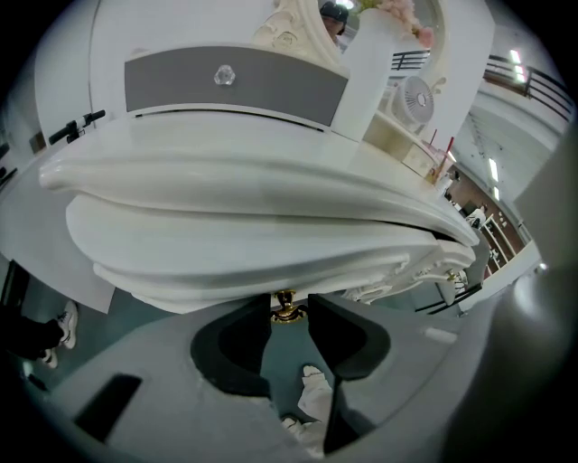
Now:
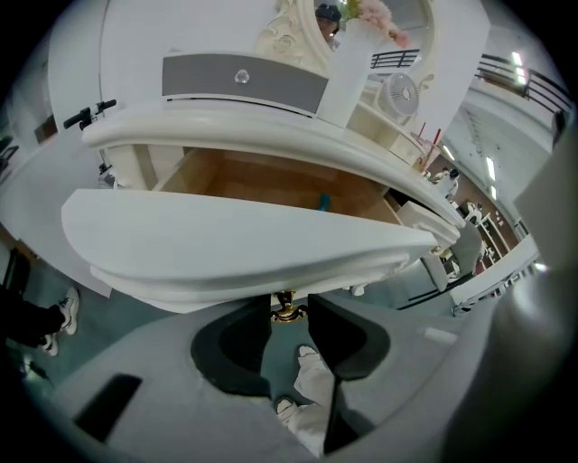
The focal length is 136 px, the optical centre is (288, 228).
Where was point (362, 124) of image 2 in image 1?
[374, 133]
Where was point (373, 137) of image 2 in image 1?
[384, 147]
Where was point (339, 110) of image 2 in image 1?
[355, 121]
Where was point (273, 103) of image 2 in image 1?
[270, 113]
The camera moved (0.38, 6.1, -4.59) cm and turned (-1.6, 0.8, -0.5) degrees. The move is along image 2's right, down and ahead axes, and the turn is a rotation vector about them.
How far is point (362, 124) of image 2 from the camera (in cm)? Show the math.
Same point in image 1: (374, 133)
Lens distortion: too large to triangulate
Estimated depth ≈ 35.5 cm
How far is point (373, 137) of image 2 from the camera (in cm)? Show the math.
Same point in image 1: (384, 147)
Lens distortion: too large to triangulate
Estimated depth ≈ 39.5 cm
